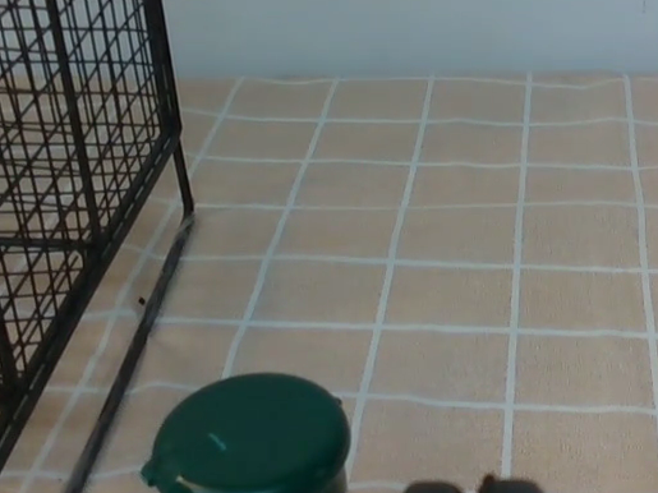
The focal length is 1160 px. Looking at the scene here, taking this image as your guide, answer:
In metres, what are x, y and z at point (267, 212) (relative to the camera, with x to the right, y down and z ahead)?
(-0.026, -0.014, 0.491)

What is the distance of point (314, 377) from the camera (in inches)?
15.67

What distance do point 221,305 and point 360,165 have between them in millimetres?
116

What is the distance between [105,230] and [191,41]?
0.729 feet

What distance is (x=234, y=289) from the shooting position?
44.4 centimetres

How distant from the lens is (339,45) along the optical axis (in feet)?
1.942

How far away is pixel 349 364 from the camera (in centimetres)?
40.3

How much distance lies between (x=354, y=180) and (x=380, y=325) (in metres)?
0.107

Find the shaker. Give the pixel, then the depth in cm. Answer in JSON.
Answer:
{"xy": [251, 477], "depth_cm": 21.4}

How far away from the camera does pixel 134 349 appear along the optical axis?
1.356 feet

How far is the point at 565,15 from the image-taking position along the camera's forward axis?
22.36 inches

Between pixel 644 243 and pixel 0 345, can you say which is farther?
pixel 644 243

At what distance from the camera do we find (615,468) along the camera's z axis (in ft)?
1.155

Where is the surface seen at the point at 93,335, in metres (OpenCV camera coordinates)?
(-0.084, 0.032, 0.424)

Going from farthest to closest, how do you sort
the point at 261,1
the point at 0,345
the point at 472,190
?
the point at 261,1 > the point at 472,190 > the point at 0,345

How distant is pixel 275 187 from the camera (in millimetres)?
507

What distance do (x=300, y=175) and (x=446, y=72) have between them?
122mm

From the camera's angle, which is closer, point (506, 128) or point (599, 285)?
point (599, 285)
